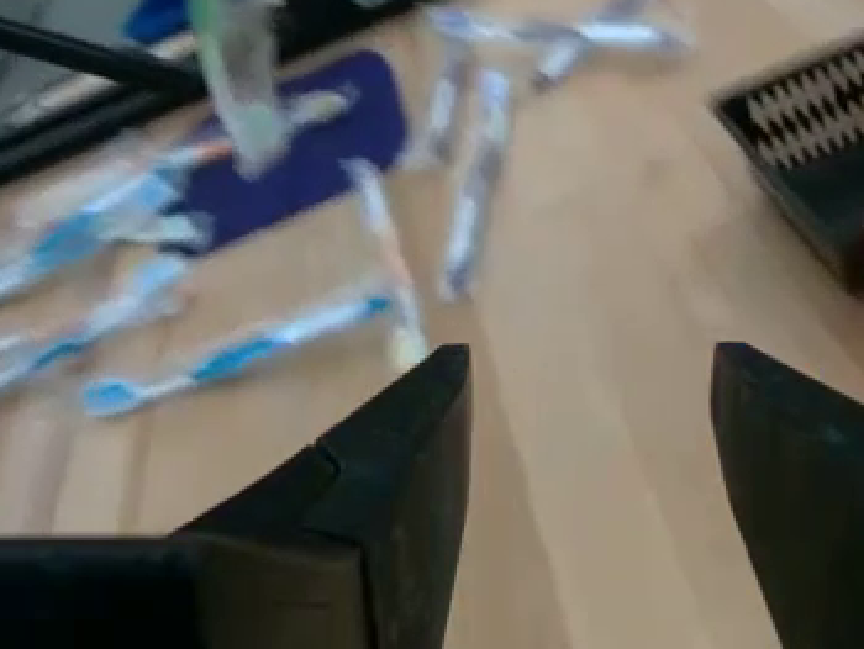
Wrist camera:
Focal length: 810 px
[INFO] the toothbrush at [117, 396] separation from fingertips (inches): 16
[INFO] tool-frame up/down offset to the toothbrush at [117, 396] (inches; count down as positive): 7
